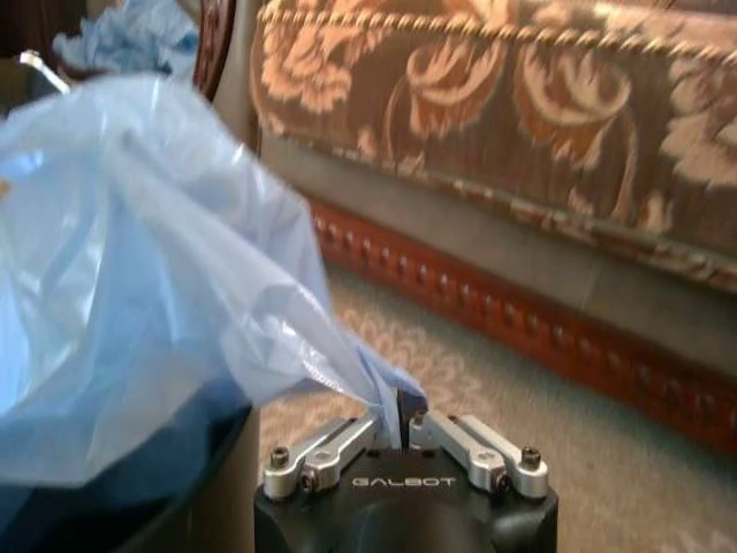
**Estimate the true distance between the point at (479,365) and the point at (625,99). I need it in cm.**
42.1 centimetres.

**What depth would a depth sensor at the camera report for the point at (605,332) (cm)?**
56.8 centimetres.

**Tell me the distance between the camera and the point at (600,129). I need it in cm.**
45.0 centimetres.

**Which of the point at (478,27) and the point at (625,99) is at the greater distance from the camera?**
The point at (478,27).

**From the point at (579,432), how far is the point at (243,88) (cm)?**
81.3 centimetres.

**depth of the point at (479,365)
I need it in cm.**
73.7 centimetres.

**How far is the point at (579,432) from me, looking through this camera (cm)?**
63.8 centimetres.

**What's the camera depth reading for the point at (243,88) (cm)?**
78.4 centimetres.

